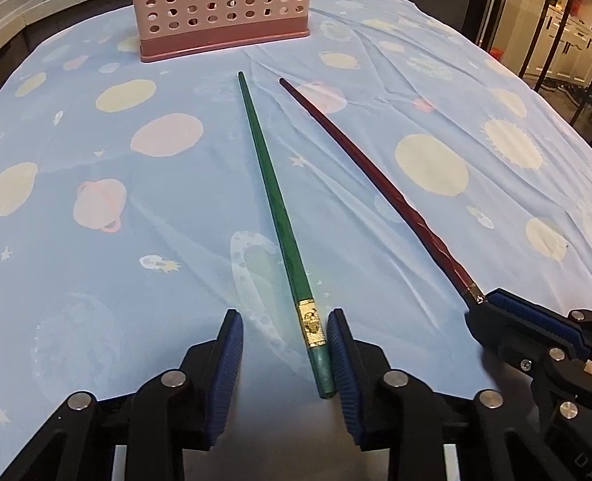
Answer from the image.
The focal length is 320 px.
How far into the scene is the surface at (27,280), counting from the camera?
Roughly 12.7 cm.

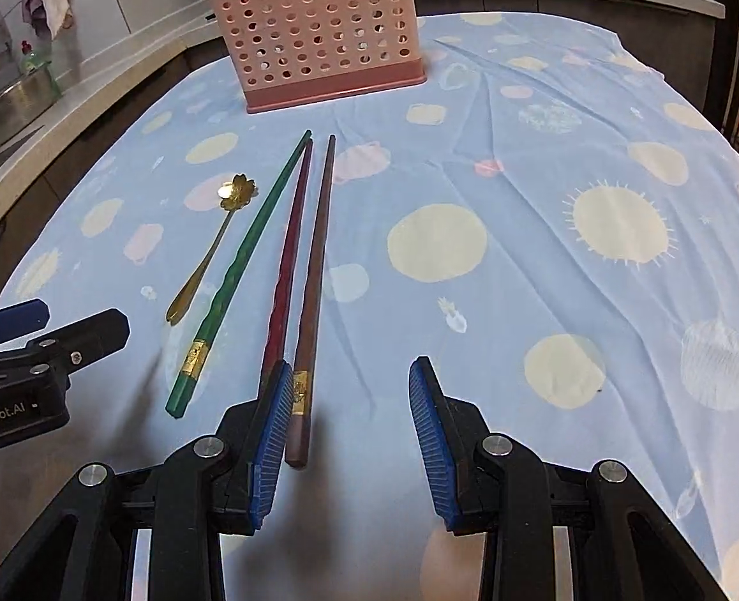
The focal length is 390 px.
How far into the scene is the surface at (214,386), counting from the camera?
Roughly 16.9 cm.

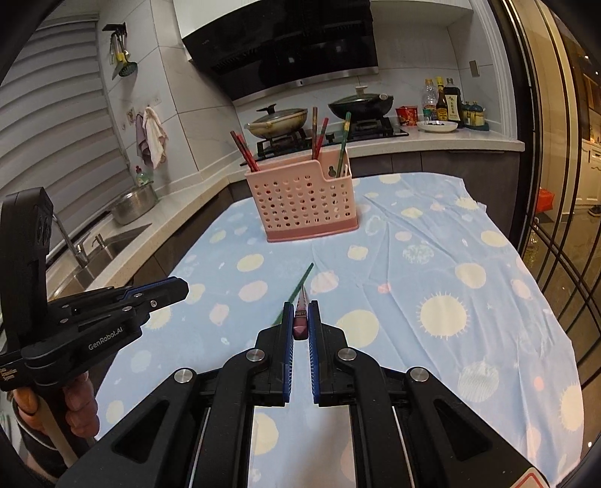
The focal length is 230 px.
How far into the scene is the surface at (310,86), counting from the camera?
Roughly 112.2 cm.

